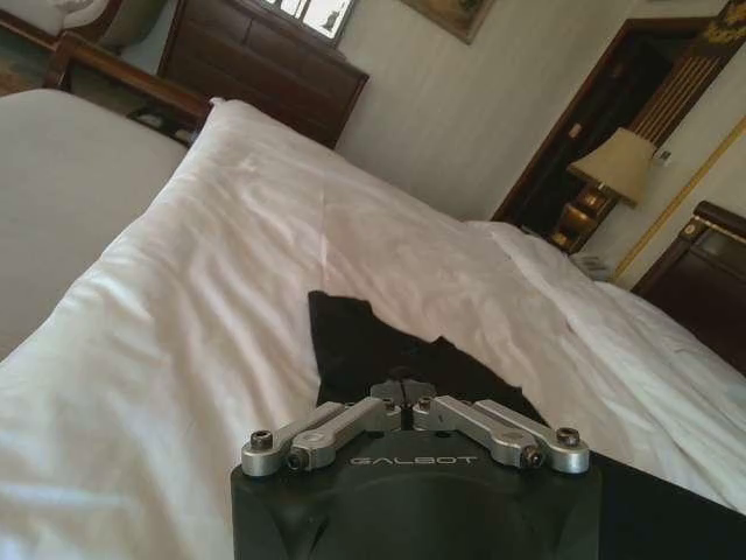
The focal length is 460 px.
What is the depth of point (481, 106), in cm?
355.6
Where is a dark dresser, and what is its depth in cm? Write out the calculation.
Position in the image: (231, 49)
Edge pixels: (173, 23), (356, 100)
Size in the image = √((356 − 173)² + (100 − 23)²) = 199 px
Actual size ≈ 113.5 cm
Distance from the camera = focal length × actual size / size in the image = 460 × 113.5 / 199 = 262.4 cm
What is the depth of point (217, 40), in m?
2.687
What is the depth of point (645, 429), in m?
0.928
